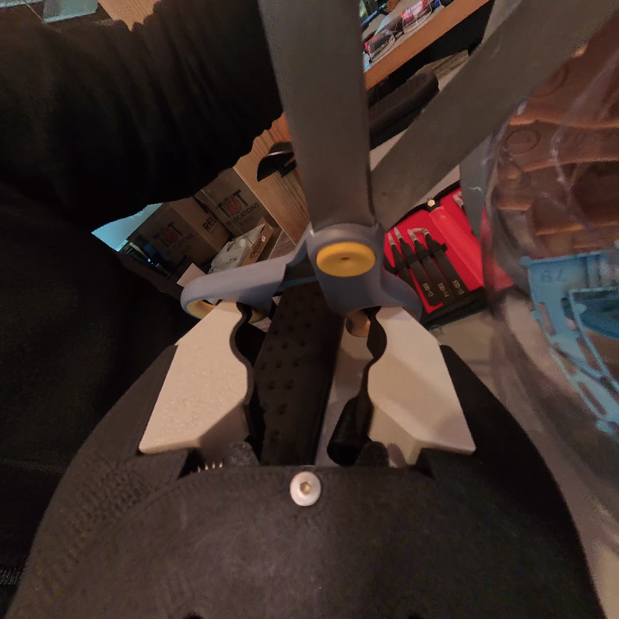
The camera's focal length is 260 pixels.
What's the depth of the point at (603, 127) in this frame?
Roughly 73 mm.

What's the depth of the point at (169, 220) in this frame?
Roughly 2872 mm.

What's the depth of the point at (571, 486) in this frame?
Roughly 117 mm.

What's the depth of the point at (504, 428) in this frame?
Roughly 64 mm.

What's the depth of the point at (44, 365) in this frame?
Roughly 169 mm.

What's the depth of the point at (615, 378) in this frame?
Roughly 74 mm.

